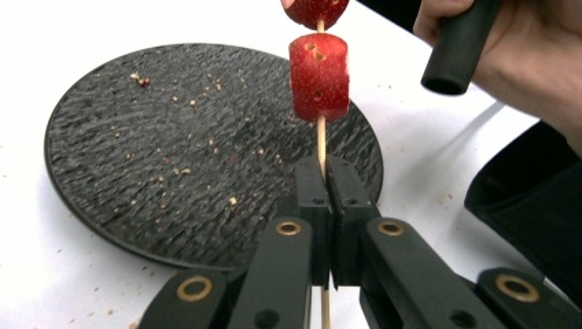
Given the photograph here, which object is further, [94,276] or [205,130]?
[205,130]

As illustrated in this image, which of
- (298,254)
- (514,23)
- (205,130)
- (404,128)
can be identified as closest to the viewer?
(298,254)

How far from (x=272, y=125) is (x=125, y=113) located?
100 millimetres

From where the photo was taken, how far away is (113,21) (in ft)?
0.953

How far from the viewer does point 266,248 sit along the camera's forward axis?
0.065 meters

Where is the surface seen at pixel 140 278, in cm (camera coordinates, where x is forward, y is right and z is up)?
(14.2, -7.2, -5.5)

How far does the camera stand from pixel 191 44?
0.832 feet

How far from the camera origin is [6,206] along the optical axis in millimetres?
150

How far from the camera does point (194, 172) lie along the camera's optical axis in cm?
18.0

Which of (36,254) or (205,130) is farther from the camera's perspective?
(205,130)

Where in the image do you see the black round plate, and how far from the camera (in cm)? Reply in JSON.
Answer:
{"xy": [158, 129], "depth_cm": 19.5}

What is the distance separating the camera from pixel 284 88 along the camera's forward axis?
25.9 cm

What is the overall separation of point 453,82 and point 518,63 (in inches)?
1.31

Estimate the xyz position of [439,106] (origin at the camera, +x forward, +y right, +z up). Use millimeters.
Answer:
(334, 167, 66)

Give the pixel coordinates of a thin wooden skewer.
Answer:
(320, 140)

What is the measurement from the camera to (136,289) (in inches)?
5.45

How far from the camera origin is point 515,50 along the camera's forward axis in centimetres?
15.1

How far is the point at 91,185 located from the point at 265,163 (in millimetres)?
98

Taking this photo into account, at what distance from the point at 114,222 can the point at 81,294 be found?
0.034 metres
